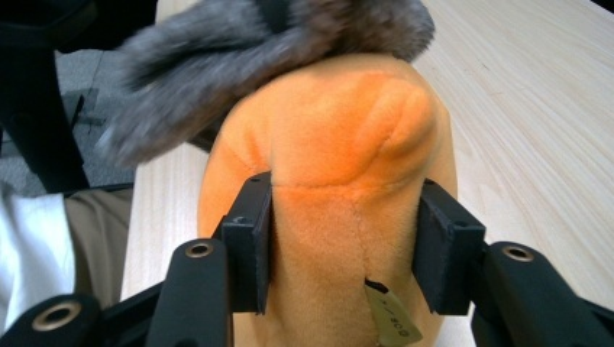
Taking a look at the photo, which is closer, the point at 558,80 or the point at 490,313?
the point at 490,313

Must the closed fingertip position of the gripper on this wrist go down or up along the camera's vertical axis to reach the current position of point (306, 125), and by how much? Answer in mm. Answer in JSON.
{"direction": "up", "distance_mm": 19}

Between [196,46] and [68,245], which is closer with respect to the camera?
[196,46]

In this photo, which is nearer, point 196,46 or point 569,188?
point 196,46

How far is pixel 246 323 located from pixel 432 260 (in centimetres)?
5.5

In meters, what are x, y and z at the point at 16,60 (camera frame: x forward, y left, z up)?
(0.297, 0.275, 0.108)

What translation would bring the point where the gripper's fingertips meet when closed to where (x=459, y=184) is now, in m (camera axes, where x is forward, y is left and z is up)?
(0.123, -0.106, -0.002)

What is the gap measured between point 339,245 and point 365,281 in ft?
0.04

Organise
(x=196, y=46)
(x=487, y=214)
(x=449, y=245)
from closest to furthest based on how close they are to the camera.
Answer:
(x=449, y=245), (x=196, y=46), (x=487, y=214)

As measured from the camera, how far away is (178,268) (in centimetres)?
6.0

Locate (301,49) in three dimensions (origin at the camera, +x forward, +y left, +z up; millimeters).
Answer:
(104, 2, 41)

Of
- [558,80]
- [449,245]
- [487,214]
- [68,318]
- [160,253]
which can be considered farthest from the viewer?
[558,80]

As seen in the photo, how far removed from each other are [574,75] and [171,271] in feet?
1.41

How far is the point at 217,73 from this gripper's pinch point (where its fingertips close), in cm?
6.0

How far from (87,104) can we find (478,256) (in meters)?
1.47

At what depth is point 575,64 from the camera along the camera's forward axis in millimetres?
347

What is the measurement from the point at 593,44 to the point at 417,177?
17.98 inches

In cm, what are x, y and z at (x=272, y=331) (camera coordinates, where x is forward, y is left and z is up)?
(8.8, 1.0, -4.5)

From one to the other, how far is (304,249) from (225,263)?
0.94 inches

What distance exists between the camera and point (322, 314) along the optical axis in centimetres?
8.2

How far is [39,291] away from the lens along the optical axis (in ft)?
0.74

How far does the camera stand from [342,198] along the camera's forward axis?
0.08 meters

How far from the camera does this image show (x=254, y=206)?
7.7cm

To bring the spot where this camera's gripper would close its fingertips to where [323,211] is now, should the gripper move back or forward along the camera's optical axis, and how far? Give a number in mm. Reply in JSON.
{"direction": "back", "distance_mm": 33}

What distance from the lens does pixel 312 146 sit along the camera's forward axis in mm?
79

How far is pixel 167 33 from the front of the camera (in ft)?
0.38

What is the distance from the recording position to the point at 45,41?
0.26 meters
